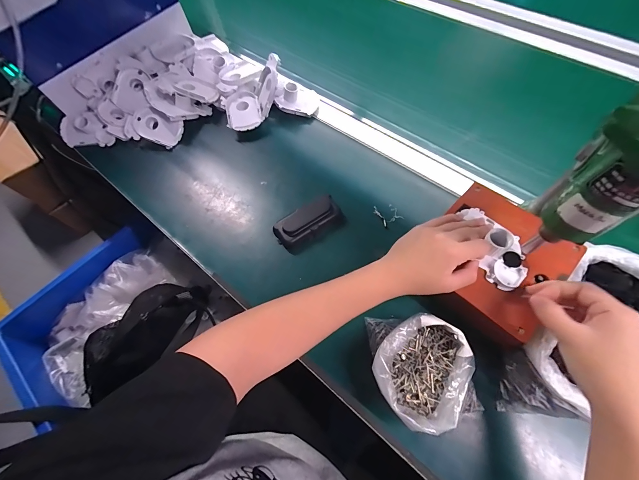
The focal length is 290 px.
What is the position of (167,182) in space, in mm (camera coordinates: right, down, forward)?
(-270, -103, 516)

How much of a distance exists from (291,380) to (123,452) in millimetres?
352

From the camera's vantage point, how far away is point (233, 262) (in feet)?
1.484

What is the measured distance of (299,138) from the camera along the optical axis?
1.823ft

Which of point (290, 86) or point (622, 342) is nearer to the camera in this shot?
point (622, 342)

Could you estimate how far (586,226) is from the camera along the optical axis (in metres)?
0.228

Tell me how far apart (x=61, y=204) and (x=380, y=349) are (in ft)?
4.542

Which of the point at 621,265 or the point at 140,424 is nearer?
the point at 140,424

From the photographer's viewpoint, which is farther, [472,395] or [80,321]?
[80,321]

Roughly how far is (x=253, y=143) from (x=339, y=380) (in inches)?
16.78

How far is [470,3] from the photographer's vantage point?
0.739 metres

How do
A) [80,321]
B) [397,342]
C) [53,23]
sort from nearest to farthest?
[397,342]
[53,23]
[80,321]

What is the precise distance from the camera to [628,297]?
347 mm

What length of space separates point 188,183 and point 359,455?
544 millimetres

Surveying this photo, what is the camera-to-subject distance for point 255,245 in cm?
46.1

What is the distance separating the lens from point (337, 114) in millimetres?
569

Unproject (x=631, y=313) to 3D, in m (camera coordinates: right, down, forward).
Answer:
(0.259, 0.061, 0.241)

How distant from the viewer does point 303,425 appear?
49.6cm

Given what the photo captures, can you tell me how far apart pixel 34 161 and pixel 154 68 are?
0.711 m

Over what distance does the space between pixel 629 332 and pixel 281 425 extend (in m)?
0.464

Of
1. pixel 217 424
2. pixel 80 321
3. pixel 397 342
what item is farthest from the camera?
pixel 80 321

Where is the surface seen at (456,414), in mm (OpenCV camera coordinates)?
(139, 176, 294)

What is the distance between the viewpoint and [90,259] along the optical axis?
2.073 ft
